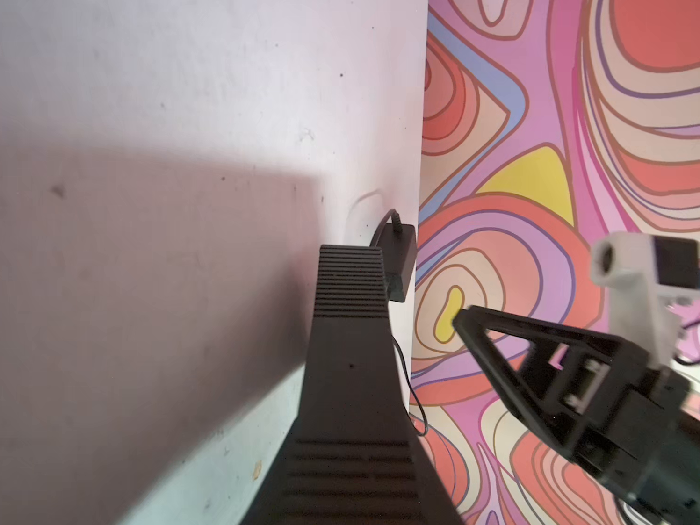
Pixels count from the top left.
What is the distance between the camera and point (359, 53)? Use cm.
Approx. 17.8 centimetres.
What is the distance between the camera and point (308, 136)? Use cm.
Approx. 13.8 centimetres.
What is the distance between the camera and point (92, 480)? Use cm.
Approx. 7.2 centimetres.
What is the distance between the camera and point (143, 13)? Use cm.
Approx. 7.0 centimetres.
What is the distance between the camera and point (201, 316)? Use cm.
Approx. 9.5 centimetres.
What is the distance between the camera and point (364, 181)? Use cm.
Approx. 20.8 centimetres.
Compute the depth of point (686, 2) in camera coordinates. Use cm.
Approx. 29.5 centimetres.
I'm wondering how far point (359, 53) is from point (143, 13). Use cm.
Approx. 13.5 centimetres.
